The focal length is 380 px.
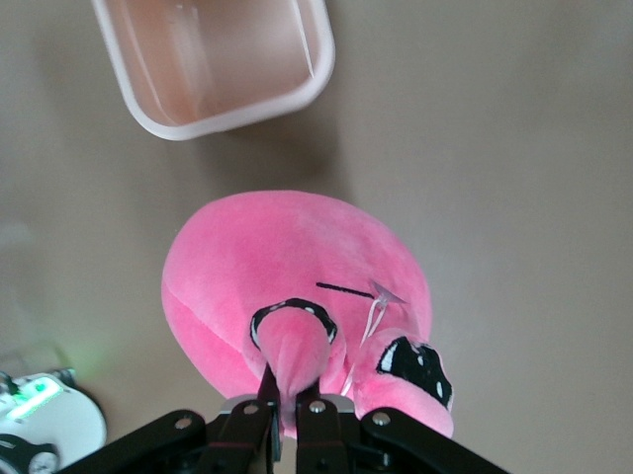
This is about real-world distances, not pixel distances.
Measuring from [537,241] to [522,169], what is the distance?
0.340 feet

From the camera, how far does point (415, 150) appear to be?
535 millimetres

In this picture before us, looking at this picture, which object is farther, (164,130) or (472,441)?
(472,441)

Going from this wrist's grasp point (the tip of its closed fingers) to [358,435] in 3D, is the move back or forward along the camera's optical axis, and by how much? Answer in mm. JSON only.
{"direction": "back", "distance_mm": 54}

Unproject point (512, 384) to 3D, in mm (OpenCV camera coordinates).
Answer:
(288, 218, 564)

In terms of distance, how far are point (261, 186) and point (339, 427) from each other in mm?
481

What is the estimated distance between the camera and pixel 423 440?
9.9 cm

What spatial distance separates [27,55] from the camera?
572 millimetres

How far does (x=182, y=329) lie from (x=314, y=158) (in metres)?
0.36

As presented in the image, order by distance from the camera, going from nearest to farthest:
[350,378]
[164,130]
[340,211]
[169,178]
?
1. [350,378]
2. [340,211]
3. [164,130]
4. [169,178]

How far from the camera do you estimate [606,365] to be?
1.792 ft

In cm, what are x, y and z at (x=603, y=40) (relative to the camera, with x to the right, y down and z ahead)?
(36.9, -25.7, 49.2)

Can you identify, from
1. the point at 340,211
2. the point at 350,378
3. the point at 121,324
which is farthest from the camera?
the point at 121,324

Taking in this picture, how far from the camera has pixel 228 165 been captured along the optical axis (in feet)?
1.85

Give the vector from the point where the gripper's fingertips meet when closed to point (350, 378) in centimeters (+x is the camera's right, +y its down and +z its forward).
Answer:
(2.5, 0.4, 0.9)

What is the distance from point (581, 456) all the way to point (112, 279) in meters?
0.77

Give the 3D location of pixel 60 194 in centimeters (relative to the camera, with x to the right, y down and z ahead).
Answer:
(-40.6, -7.0, 59.7)

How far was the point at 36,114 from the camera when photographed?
58.3 centimetres

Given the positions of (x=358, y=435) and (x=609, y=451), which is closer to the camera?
(x=358, y=435)

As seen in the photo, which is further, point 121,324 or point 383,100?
point 121,324

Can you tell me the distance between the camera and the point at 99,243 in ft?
1.97

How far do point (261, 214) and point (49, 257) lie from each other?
54.9cm

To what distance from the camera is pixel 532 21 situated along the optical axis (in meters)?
0.50

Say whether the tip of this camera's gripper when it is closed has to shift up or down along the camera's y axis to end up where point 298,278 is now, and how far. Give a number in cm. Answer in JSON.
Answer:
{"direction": "up", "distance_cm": 3.8}

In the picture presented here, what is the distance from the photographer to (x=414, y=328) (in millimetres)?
207

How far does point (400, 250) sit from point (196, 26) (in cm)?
47.9

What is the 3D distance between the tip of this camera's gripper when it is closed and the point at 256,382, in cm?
5.7
